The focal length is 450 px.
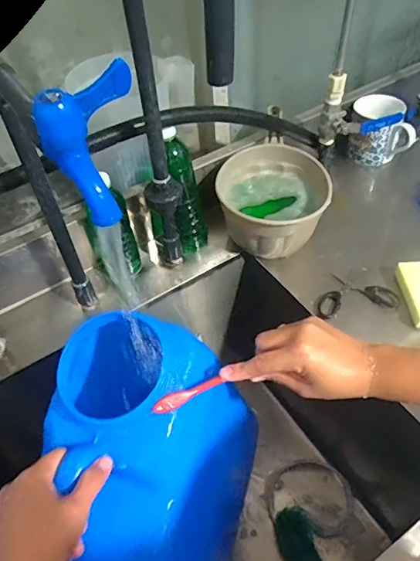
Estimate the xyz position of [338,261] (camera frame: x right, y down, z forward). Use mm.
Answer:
(202, -30, 699)

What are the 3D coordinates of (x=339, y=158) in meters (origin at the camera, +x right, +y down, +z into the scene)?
(0.251, -0.237, 0.864)

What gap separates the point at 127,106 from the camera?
0.60 metres

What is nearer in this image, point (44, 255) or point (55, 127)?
point (55, 127)

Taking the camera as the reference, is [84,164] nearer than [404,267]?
Yes

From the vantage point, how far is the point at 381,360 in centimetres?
41.7

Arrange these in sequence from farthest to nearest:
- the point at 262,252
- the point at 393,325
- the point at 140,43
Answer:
1. the point at 262,252
2. the point at 393,325
3. the point at 140,43

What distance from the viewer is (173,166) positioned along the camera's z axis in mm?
646

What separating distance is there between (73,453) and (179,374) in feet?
0.39

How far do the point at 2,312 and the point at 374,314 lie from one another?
0.57m

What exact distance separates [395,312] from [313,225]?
0.561 ft

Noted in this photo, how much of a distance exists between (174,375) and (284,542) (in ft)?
1.73

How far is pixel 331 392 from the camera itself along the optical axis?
0.42m

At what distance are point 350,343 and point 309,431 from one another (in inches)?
18.86

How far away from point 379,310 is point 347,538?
1.380 ft

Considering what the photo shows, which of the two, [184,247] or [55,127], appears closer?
[55,127]

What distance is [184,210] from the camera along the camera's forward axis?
691mm

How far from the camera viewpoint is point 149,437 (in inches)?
16.29

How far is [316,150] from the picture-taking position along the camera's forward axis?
0.77 meters

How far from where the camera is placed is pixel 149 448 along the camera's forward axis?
0.41 m

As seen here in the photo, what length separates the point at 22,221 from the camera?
2.494 feet

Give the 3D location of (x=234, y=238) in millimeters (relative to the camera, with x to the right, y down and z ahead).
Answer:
(40, -68, 724)

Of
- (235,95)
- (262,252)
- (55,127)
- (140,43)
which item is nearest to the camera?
(55,127)
